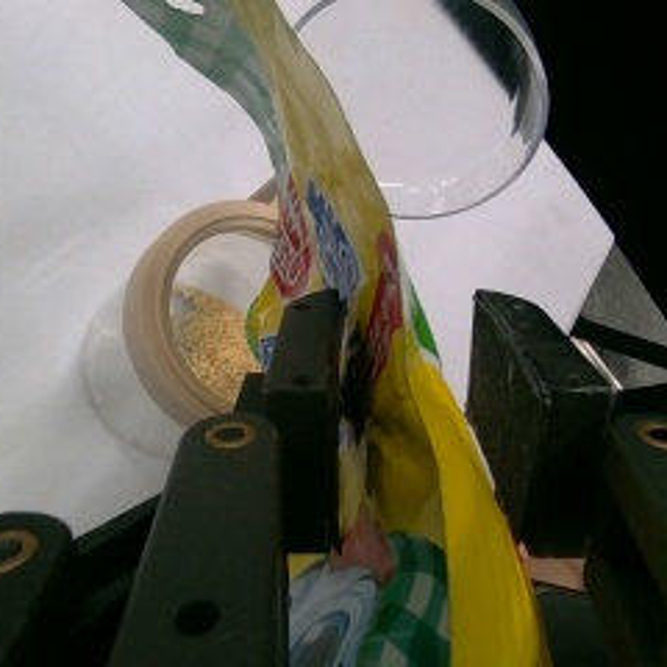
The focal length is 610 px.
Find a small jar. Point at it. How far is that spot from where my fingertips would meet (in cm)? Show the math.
Where the fingertips would meet: at (401, 344), depth ≈ 11.2 cm
Small jar: at (201, 270), depth ≈ 28.6 cm
Forward = object depth - fingertip depth = 28.6 - 11.2 = 17.4 cm
Right of the fingertips ≈ -7.9 cm
Down from the fingertips ≈ -3.2 cm
Distance = sqrt(forward^2 + right^2 + down^2) = sqrt(17.4^2 + (-7.9)^2 + (-3.2)^2) = 19.4 cm
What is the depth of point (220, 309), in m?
0.287
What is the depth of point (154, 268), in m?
0.180
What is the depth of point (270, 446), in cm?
7.1
